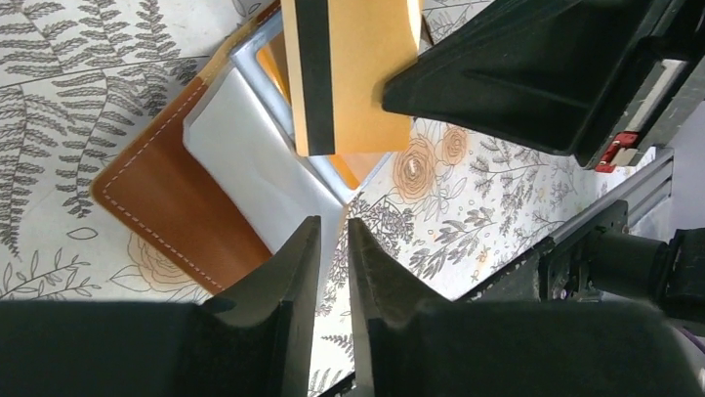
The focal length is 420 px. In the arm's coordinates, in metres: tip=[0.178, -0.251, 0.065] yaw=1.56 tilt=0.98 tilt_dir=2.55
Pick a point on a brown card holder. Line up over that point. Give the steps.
Brown card holder: pixel (156, 189)
Going straight down, the gripper lands at: (262, 203)
Offset right in the picture: about -0.045 m
Offset up in the picture: about 0.010 m
Picture right, in the arm's axes = (cos(yaw), sin(yaw)) = (cos(1.56), sin(1.56)) = (0.011, 1.000)
Picture up, in the arm's axes = (-sin(yaw), cos(yaw)) = (-1.000, 0.011)
Move = offset right * picture right + offset up * picture up = -0.045 * (0.011, 1.000) + 0.010 * (-1.000, 0.011) = (-0.010, -0.045) m
Goal = tip + move = (0.178, -0.251) + (-0.010, -0.045) = (0.168, -0.296) m
Distance to move = sqrt((-0.010)^2 + (-0.045)^2) = 0.046 m
Lined up before moving (within 0.02 m)? 0.046 >= 0.02, so no
